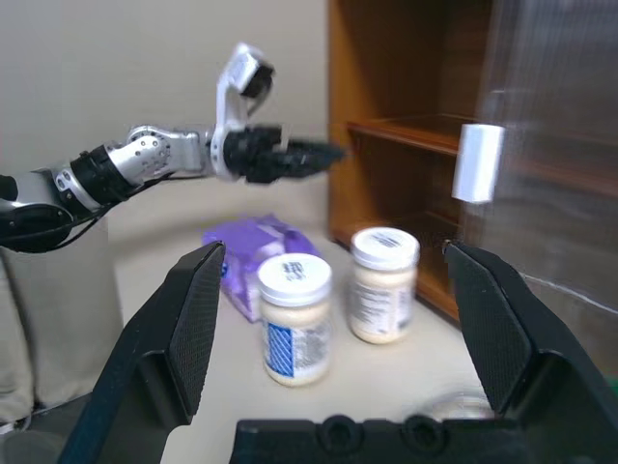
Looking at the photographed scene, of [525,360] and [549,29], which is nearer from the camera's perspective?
[525,360]

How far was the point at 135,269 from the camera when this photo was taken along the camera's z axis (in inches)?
18.06

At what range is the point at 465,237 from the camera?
1.100 feet

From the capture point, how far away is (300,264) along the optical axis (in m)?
0.294

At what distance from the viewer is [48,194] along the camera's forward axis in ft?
1.221

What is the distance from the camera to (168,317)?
7.4 cm

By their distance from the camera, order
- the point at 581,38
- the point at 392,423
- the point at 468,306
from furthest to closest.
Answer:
the point at 581,38
the point at 468,306
the point at 392,423

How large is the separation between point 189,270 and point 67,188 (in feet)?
1.206

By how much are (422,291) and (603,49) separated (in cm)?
24.5

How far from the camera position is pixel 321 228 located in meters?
0.556

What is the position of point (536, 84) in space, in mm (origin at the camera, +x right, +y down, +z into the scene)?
(156, -99, 252)

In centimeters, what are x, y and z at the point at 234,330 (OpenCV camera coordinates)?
(-6.8, 9.6, 37.0)

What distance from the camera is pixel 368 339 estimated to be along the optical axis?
339 mm

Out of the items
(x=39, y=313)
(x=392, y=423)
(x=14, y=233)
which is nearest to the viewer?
(x=392, y=423)

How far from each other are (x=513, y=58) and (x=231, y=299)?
0.327 meters

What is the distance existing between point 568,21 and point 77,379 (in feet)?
4.328

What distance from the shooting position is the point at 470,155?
28.6cm

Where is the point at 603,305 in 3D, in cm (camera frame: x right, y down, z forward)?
(19.8, 4.9, 24.8)

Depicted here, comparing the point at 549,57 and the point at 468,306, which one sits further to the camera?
the point at 549,57

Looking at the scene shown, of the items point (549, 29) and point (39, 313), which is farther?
point (39, 313)

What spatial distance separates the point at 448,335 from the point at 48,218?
0.402 meters

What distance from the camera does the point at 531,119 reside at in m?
0.260

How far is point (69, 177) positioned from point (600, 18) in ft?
1.468
